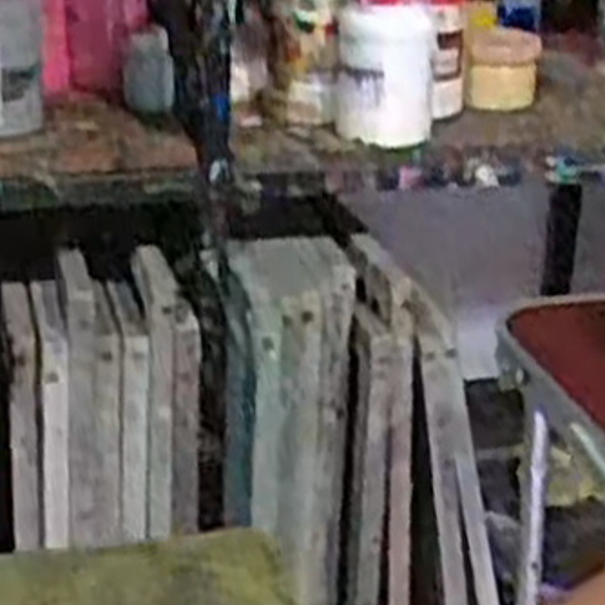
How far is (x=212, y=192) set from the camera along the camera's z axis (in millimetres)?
1376

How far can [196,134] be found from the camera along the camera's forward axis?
4.536 ft

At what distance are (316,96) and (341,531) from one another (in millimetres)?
442

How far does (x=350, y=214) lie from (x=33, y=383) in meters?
0.34

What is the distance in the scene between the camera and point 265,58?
1375 mm

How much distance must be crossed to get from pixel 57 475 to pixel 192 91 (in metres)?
0.40

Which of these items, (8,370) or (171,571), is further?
(8,370)

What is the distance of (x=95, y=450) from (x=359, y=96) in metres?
0.43

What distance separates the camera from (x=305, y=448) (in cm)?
141.1

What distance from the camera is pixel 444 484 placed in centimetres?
154.4

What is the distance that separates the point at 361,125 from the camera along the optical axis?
4.575 ft

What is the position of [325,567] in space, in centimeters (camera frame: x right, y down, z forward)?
(2.4, 27.0, 146.5)

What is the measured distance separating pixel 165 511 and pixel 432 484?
0.920 ft

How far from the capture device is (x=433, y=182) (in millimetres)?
1401

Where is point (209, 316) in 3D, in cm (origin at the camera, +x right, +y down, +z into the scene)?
(-9.1, 1.3, 141.5)

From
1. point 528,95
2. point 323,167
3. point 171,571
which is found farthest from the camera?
point 528,95

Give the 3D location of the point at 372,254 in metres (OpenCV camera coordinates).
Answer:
(0.070, -0.048, 1.423)

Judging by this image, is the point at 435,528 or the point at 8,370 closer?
the point at 8,370

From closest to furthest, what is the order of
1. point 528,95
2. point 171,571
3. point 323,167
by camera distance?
1. point 171,571
2. point 323,167
3. point 528,95

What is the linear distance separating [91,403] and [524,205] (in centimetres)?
47.5

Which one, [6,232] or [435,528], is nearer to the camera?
[6,232]

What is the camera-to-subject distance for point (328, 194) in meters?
1.40

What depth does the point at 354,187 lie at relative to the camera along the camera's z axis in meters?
1.40
